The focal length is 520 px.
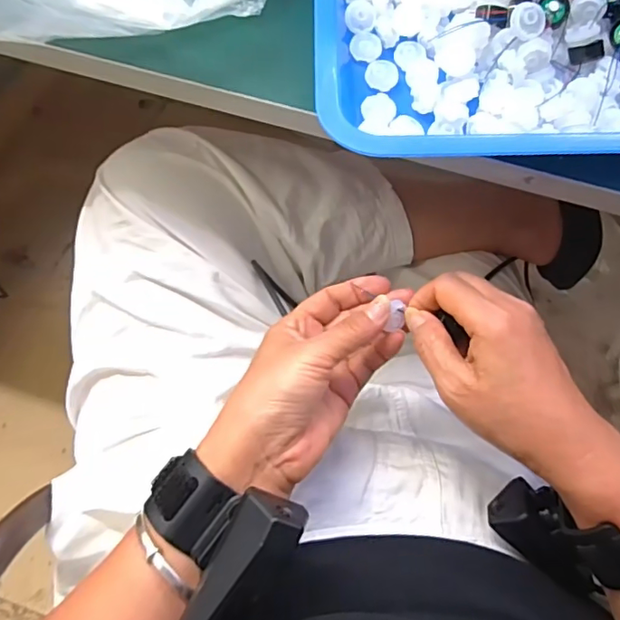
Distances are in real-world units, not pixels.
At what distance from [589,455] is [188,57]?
1.156ft

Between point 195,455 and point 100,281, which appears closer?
point 195,455

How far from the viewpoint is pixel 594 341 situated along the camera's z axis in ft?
2.119

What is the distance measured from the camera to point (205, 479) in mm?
283

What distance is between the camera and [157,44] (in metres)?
0.343

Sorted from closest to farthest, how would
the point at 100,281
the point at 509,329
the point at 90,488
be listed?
1. the point at 509,329
2. the point at 90,488
3. the point at 100,281

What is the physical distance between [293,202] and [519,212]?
8.90 inches

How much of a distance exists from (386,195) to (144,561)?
0.343 m

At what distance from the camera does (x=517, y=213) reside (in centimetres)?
49.2

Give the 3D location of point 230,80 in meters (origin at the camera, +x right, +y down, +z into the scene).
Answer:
(-0.058, -0.169, 0.372)

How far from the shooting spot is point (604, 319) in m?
0.625

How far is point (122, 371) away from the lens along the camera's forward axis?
1.408 feet

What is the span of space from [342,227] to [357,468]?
0.712 ft

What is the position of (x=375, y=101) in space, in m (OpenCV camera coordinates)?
(0.040, -0.126, 0.299)

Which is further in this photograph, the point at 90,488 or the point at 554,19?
the point at 90,488

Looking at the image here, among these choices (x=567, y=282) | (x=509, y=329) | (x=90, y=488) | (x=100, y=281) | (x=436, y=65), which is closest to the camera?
(x=509, y=329)

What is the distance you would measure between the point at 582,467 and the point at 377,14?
30.0 cm

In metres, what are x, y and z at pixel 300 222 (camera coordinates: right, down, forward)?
(-0.007, -0.081, 0.467)

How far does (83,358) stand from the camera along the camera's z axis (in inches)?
17.66

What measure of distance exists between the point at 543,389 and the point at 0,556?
352 millimetres

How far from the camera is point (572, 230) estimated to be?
50.3 cm

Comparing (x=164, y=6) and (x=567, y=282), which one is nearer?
(x=164, y=6)

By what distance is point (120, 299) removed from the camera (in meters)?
0.429
